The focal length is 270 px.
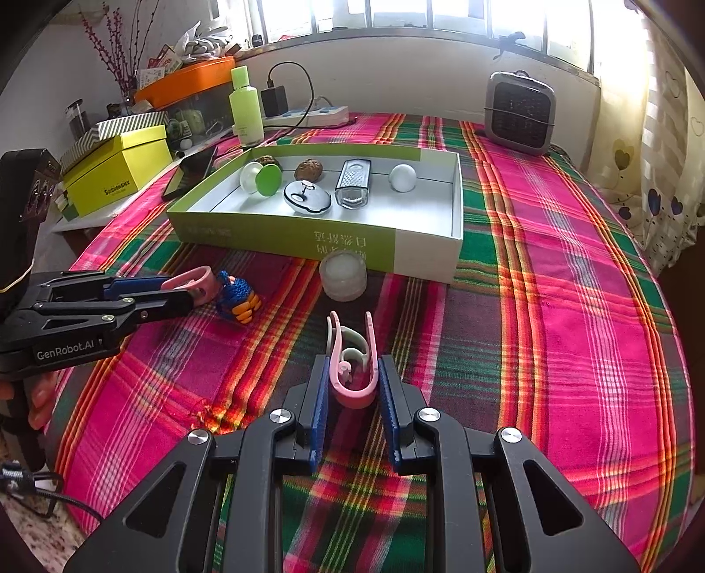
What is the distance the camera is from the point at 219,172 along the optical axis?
24.5 centimetres

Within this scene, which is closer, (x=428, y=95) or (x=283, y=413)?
(x=283, y=413)

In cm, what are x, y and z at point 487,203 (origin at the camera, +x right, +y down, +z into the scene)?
(13.0, -8.7, 22.2)

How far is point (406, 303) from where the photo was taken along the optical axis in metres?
0.157

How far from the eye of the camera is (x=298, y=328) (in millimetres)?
152

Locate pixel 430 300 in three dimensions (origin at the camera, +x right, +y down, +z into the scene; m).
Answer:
(0.047, 0.003, 0.156)

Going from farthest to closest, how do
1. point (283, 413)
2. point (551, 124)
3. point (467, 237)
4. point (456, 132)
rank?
point (456, 132)
point (551, 124)
point (467, 237)
point (283, 413)

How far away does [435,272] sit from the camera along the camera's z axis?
157 millimetres

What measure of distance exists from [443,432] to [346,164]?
241mm

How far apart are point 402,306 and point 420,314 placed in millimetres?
12

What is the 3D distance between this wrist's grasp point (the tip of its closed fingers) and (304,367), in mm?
25

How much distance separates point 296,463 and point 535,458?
0.067m

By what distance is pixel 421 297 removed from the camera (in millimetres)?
158

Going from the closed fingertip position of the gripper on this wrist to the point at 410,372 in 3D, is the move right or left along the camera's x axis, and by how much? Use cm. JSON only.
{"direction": "right", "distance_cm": 2.9}

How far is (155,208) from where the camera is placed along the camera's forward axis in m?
0.294

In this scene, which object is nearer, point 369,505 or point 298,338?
point 369,505

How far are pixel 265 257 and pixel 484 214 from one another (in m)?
0.186

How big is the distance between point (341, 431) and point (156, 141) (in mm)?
631

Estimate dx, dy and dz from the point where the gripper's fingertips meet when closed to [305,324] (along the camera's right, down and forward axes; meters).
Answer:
(-0.027, -0.020, 0.024)

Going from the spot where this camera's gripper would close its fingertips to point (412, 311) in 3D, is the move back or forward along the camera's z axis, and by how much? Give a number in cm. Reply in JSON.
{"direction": "forward", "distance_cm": 2.4}

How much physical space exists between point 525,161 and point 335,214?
0.315 meters

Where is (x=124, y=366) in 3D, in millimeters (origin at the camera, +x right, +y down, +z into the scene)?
(-161, 51, 139)

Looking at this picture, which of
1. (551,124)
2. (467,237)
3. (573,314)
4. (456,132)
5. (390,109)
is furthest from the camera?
(390,109)

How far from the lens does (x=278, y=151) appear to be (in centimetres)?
27.4

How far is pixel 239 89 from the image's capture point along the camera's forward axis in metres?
0.327

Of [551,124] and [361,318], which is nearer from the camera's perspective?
[361,318]

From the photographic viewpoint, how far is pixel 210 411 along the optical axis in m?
0.120
